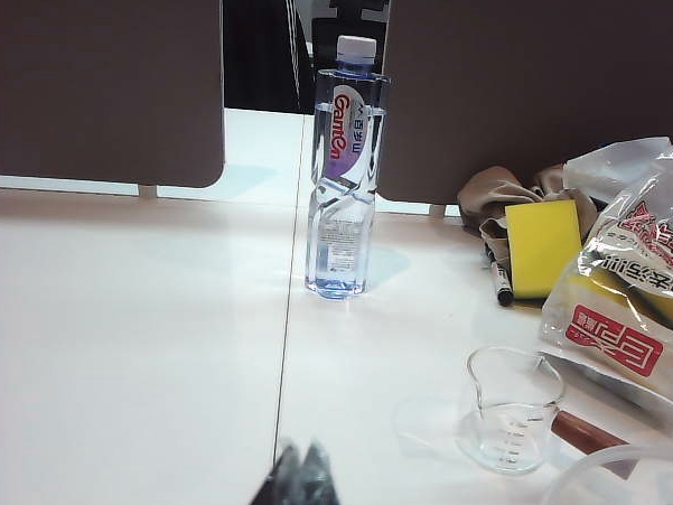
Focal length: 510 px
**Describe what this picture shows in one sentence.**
A white tabletop with dark divider panels behind it holds a clear water bottle, a small glass measuring cup, a yellow sponge, crumpled brownish fabric, a marker and a printed plastic bag, with a blurry gripper tip at the bottom edge.

**Depth of the point at <6, 95> from the viewer?**
24.4 in

**Is the point at <3, 72> further back in the scene than the point at <273, 282>? Reply YES or NO.**
YES

**Between the point at <227, 260> and the point at <73, 286>, what's closest to the camera?**
The point at <73, 286>

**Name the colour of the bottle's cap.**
White

**depth of the yellow sponge near <543, 245>**
20.2 in

